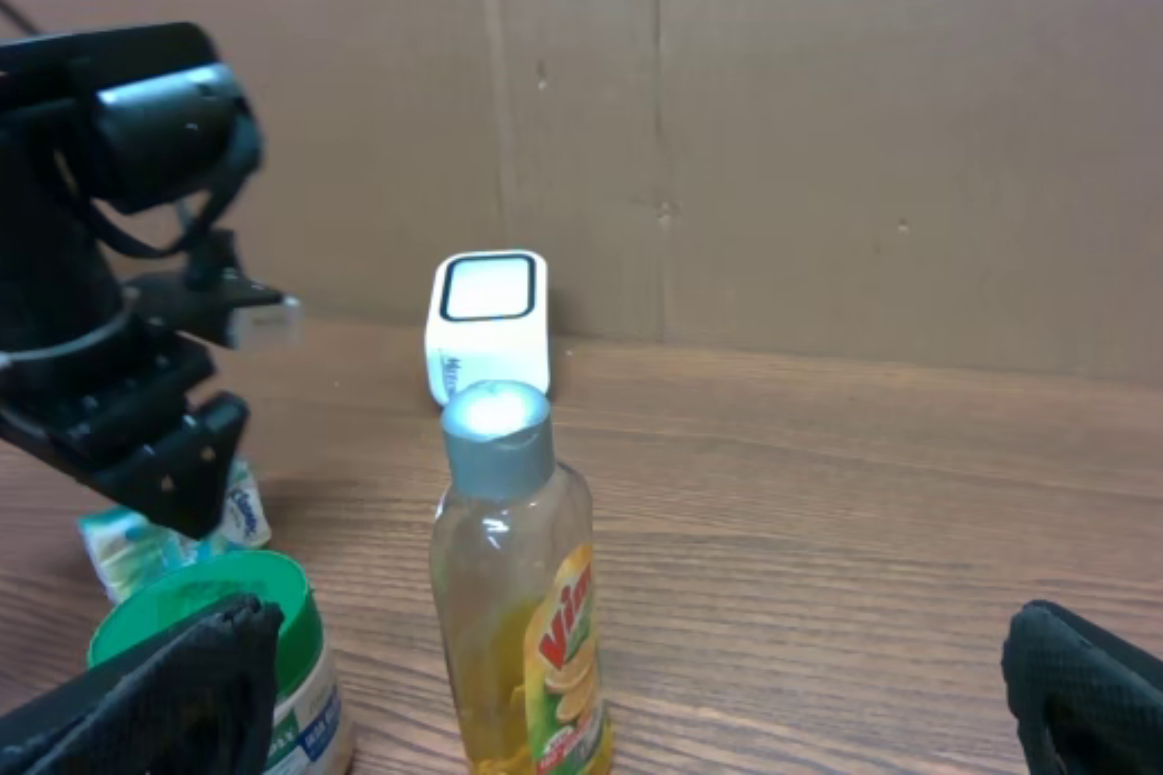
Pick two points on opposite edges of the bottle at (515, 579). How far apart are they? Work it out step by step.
True size ≈ 4.7 cm
Edge pixels: (434, 587), (590, 573)
Size in pixels = sqrt((590 - 434)^2 + (587 - 573)^2) = 157 px
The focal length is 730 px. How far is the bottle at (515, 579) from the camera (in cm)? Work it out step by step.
Distance = focal length * true size / size in pixels = 730 * 4.7 / 157 = 21.9 cm
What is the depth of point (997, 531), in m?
0.408
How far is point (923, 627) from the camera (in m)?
0.344
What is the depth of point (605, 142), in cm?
60.2
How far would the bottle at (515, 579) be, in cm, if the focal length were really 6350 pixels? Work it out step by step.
Distance = focal length * true size / size in pixels = 6350 * 4.7 / 157 = 190.1 cm
